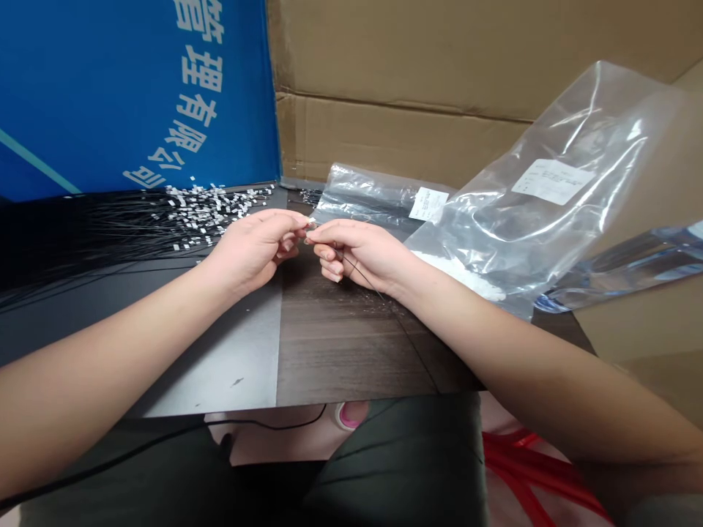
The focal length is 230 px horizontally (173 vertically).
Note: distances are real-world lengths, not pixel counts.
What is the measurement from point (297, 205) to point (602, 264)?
0.42 metres

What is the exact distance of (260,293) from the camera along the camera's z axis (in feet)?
0.93

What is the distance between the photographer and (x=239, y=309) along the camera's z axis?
0.27m

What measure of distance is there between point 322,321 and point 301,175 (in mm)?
339

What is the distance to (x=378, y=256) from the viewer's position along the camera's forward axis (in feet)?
0.75

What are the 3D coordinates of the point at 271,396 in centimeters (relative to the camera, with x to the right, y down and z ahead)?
(-7.5, 16.3, 21.0)

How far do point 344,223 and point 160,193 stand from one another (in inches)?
11.62

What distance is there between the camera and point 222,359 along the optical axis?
225mm

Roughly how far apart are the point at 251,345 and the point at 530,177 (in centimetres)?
42.2

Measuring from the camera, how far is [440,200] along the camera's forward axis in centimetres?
40.4

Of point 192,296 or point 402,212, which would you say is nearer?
point 192,296

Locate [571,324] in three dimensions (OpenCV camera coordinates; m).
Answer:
(0.285, 0.104, 0.331)

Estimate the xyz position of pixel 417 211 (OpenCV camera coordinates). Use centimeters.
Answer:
(10.7, -11.2, 39.5)

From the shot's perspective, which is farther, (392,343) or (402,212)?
(402,212)

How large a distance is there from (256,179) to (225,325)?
35.4 centimetres

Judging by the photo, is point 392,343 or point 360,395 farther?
point 392,343

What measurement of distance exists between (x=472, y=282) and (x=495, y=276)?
0.152ft

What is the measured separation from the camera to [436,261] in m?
0.35

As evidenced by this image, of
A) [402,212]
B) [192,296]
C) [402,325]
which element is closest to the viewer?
[192,296]

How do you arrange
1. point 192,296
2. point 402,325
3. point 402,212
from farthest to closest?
point 402,212, point 402,325, point 192,296

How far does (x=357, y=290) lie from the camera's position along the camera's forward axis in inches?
12.28

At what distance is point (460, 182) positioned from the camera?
43.0 cm

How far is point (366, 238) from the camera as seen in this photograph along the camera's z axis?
22.9cm
